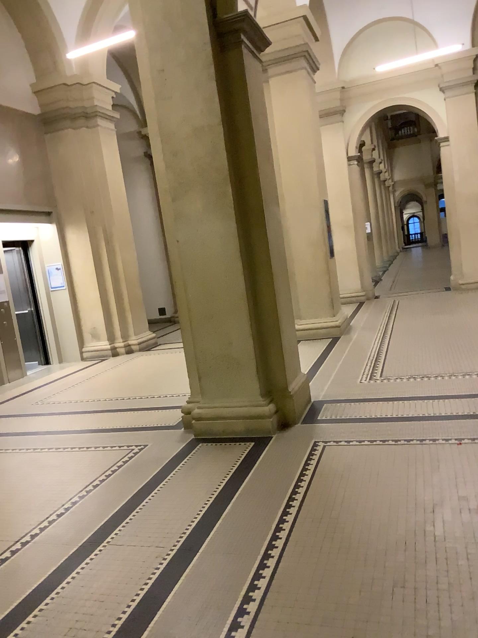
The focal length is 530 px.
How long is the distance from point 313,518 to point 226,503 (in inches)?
22.0

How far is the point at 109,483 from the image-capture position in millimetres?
3613

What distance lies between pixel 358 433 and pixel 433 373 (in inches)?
59.2

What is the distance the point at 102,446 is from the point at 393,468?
2417mm

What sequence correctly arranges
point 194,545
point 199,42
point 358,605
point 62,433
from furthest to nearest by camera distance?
point 62,433 > point 199,42 > point 194,545 > point 358,605

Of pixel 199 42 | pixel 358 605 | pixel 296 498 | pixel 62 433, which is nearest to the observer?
pixel 358 605

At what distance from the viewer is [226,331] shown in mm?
4262

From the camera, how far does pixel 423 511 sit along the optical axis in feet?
8.75

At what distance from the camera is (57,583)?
2549mm

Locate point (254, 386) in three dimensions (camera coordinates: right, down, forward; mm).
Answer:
(130, 598, 4258)

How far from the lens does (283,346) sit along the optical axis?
4387 millimetres

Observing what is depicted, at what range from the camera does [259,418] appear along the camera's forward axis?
423 cm

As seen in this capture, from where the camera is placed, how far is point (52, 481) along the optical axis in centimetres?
382

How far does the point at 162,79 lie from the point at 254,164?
0.96m

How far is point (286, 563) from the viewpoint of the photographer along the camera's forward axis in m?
2.41

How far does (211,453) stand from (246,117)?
8.53ft

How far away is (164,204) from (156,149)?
44 centimetres

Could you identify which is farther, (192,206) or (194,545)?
(192,206)

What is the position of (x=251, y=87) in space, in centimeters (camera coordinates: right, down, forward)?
(11, -181, 425)

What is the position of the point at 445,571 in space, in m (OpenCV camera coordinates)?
(0.86, 1.07, 2.19)

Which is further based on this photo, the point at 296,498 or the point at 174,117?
the point at 174,117

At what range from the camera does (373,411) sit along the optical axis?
428 cm

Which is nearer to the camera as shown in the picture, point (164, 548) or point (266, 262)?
point (164, 548)
